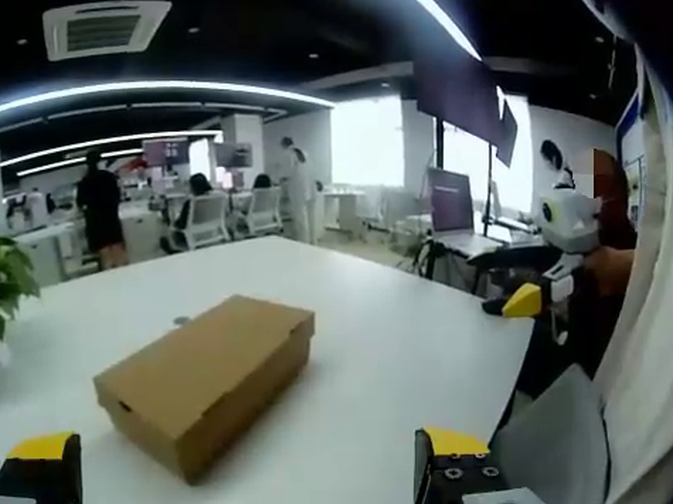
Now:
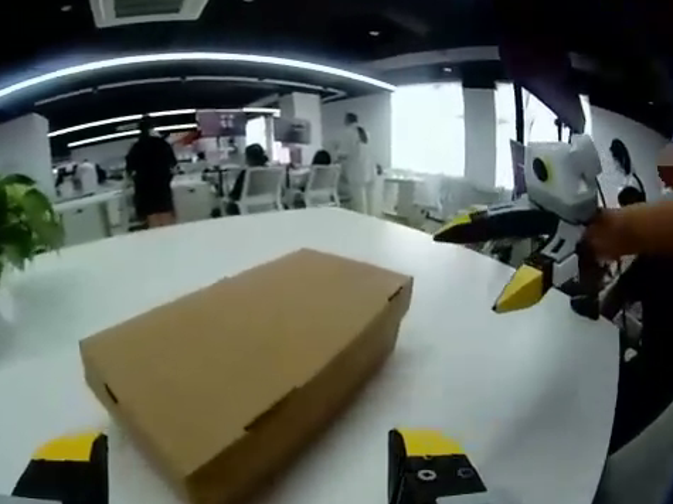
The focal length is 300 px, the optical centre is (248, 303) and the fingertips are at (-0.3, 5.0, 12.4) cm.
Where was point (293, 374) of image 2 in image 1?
[224, 384]
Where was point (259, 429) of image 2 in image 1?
[210, 416]
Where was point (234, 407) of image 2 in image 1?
[195, 402]
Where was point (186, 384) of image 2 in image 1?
[168, 395]
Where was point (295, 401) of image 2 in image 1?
[228, 400]
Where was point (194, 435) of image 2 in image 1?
[177, 415]
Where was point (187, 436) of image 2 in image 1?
[173, 416]
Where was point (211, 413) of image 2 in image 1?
[183, 408]
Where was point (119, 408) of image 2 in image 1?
[131, 413]
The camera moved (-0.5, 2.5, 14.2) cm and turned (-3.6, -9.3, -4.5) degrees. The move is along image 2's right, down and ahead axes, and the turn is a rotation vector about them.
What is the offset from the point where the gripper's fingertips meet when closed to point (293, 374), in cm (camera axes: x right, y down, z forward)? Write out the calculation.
In image 1: (224, 384)
Lens distortion: too large to triangulate
Estimated depth: about 17.2 cm
Right of the camera: about 2.7 cm
Down from the camera: about 4.2 cm
From the fingertips = (right, down, depth) - fingertips = (2.7, 4.2, 17.2) - (-0.3, 5.0, 12.4) = (3.0, -0.8, 4.8) cm
Would closing now pinch that exact spot? no
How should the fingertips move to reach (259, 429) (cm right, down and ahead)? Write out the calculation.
In image 1: (210, 416)
Lens distortion: too large to triangulate
Estimated depth: about 14.6 cm
Right of the camera: about 0.6 cm
Down from the camera: about 6.5 cm
From the fingertips = (right, down, depth) - fingertips = (0.6, 6.5, 14.6) - (-0.3, 5.0, 12.4) = (0.9, 1.5, 2.2) cm
Would closing now pinch that exact spot? no
